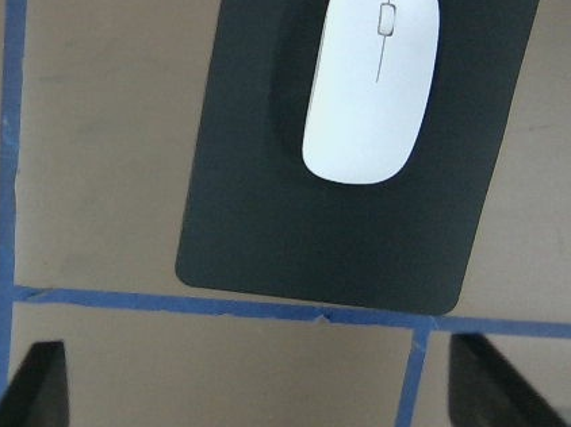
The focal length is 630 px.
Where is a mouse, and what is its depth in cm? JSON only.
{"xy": [380, 33], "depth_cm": 30.2}
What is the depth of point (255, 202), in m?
0.339
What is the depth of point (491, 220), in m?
0.353
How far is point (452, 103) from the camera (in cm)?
33.6
